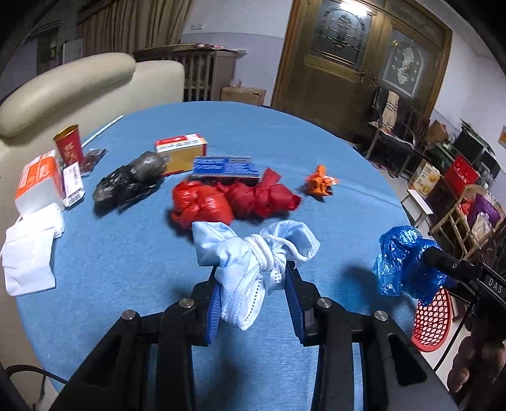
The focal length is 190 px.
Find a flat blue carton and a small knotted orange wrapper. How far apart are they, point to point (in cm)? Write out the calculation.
Flat blue carton: pixel (225, 166), depth ≈ 26.4 cm
Small knotted orange wrapper: pixel (319, 183), depth ≈ 30.0 cm
Gap in the image plane ≈ 14.9 cm
Depth gap = 30.0 - 26.4 = 3.6 cm
Straight-line distance = sqrt(gap in the image plane^2 + depth gap^2) = sqrt(14.9^2 + 3.6^2) = 15.3 cm
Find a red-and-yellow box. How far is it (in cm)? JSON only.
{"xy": [182, 152], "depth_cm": 27.9}
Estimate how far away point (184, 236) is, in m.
0.221
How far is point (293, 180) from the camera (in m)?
0.333
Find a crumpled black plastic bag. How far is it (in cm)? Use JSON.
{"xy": [130, 182], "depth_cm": 22.0}
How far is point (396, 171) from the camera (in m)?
1.951
